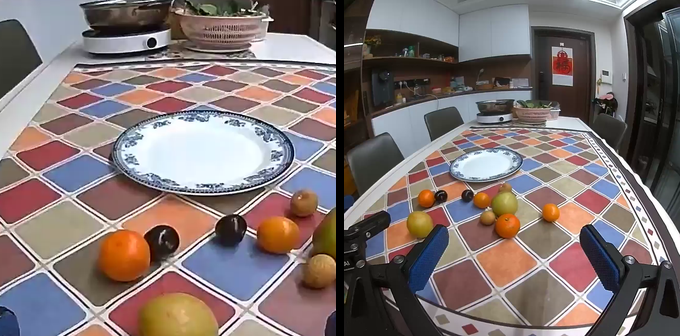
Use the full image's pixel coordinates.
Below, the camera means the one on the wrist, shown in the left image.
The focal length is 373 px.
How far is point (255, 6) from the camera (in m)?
0.967
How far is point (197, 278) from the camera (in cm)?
28.7
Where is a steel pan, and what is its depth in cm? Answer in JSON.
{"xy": [126, 26], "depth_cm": 88.5}
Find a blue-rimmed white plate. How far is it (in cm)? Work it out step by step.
Location: (203, 152)
Edge pixels: (112, 152), (294, 152)
Span in the image = 294 - 112 = 182 px
True span ≈ 21.8 cm
Distance from the camera = focal length · true span / span in the image = 373 · 21.8 / 182 = 44.7 cm
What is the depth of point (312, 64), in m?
0.862
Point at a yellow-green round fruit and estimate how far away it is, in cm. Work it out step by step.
Location: (178, 330)
Edge pixels: (138, 333), (218, 333)
Span in the image = 218 - 138 = 80 px
True span ≈ 4.7 cm
Distance from the camera = focal length · true span / span in the image = 373 · 4.7 / 80 = 21.9 cm
